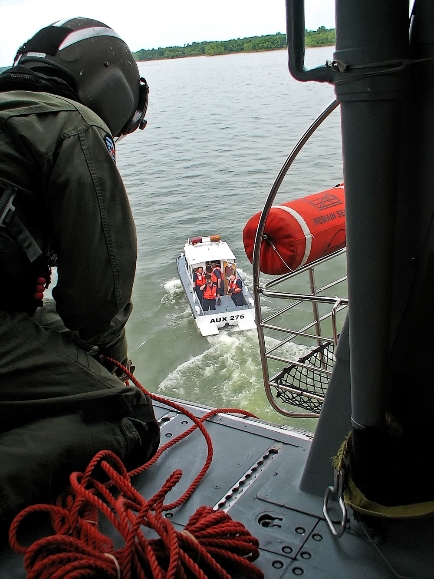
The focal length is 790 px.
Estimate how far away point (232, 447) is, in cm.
342.3
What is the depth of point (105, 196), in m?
3.29
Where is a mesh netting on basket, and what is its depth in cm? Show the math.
Position in the image: (307, 379)
Opposite edges: (289, 403), (333, 342)
Apparent size = sqrt((333 - 289)^2 + (403 - 342)^2) = 75 px
Actual size: about 35.0 cm
Depth = focal length * actual size / apparent size = 790 * 35.0 / 75 = 368.7 cm
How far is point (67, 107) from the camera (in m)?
3.29
